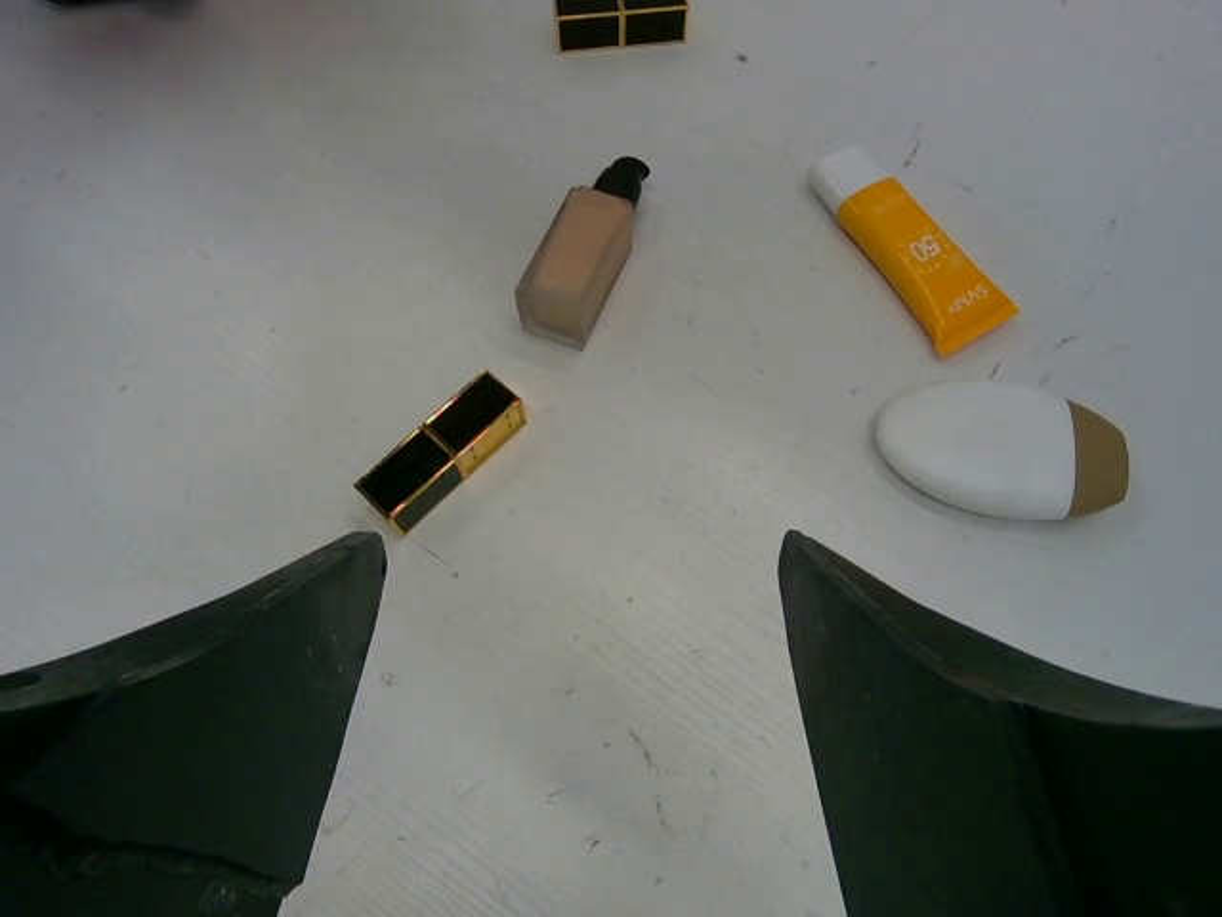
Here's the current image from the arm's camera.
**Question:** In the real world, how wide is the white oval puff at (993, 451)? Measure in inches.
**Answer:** 3.0 in

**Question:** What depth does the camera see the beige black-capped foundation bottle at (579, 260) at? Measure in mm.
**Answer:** 333 mm

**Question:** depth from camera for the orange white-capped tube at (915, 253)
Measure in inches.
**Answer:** 13.7 in

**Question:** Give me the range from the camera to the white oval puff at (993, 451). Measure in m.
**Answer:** 0.303 m

